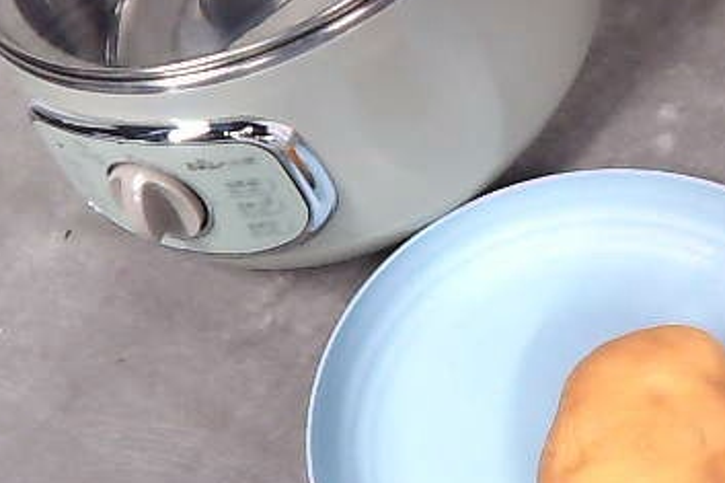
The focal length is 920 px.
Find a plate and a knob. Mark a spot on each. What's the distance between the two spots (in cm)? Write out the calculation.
Plate: at (456, 346), depth ≈ 37.1 cm
Knob: at (161, 208), depth ≈ 34.3 cm
Difference in the image plane ≈ 12.6 cm
Depth difference = 37.1 - 34.3 = 2.8 cm
Total distance = √(difference in the image plane² + depth difference²) = √(12.6² + 2.8²) = 12.9 cm
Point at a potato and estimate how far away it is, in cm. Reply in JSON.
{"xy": [643, 475], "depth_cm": 27.3}
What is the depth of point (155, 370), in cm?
42.1
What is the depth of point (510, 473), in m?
0.344
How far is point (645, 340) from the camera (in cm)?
29.4
